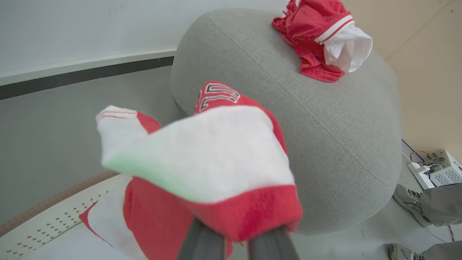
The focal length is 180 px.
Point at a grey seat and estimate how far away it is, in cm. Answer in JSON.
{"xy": [325, 119], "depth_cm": 30.7}
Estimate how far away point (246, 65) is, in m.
0.332
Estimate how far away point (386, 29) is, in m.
1.053
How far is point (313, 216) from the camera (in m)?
0.350
